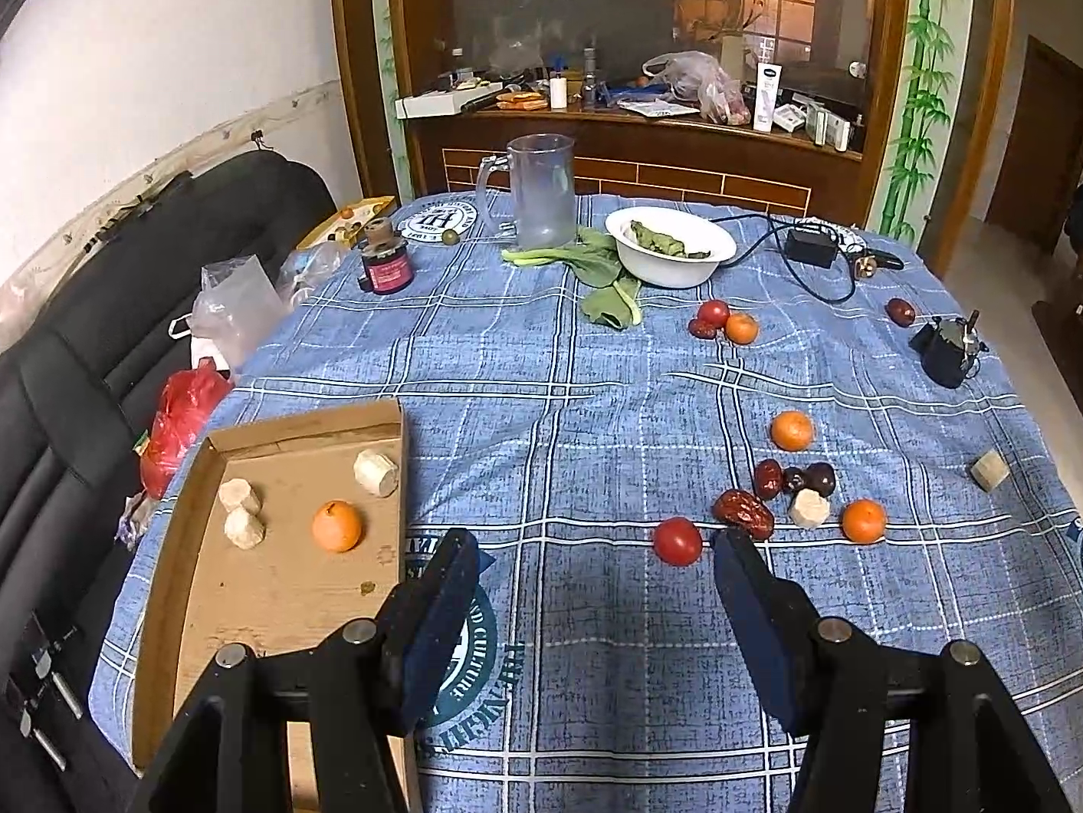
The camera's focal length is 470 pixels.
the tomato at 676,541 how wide I'd put it at 2.9 centimetres.
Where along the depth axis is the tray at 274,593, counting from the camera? Its depth is about 25.3 centimetres.
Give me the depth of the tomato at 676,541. 27.9 centimetres.
